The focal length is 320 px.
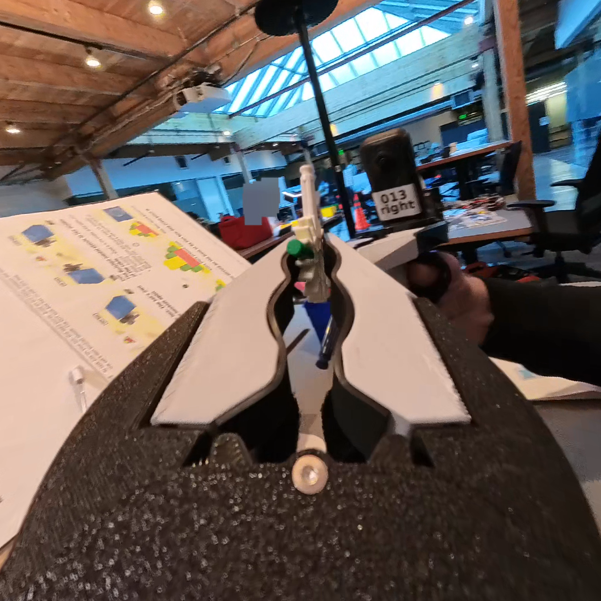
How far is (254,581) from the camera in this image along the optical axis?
0.045 m

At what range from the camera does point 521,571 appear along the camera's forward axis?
0.044m

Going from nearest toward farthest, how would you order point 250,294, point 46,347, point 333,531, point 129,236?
point 333,531 → point 250,294 → point 46,347 → point 129,236

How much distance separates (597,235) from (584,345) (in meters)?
1.979

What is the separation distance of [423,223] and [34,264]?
1.228 ft

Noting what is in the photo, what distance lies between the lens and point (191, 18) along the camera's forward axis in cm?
364.3

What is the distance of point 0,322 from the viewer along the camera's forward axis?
0.921 ft

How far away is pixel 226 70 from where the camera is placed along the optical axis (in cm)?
432.8

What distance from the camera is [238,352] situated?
80mm

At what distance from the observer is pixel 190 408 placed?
0.069 metres

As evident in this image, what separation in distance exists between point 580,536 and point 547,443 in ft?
0.047

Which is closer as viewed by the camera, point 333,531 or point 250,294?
point 333,531

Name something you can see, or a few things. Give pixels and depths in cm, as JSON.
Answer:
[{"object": "small white rod-and-connector toy assembly", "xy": [309, 221], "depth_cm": 12.8}]

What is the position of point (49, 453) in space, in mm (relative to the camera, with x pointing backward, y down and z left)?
(-237, 101, 170)

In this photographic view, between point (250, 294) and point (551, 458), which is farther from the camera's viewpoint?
point (250, 294)

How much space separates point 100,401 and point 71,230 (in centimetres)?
39.4

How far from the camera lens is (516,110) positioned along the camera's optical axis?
300.4 cm

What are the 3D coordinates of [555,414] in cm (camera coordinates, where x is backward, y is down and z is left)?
(-35.8, 12.6, -29.2)
